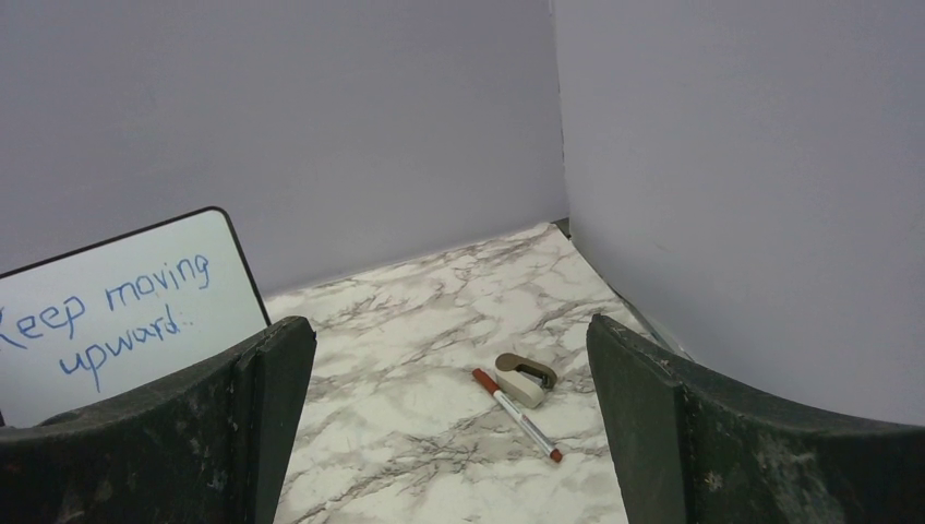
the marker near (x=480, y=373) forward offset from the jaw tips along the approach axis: 16.6 cm
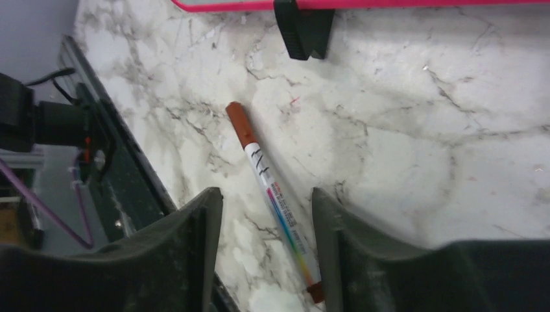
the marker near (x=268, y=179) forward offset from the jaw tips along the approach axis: 2.5 cm
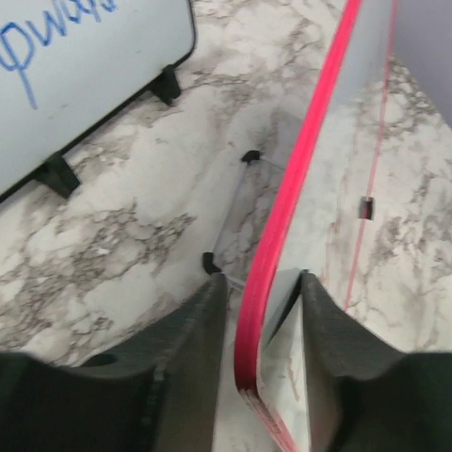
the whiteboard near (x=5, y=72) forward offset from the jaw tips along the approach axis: 16.2 cm
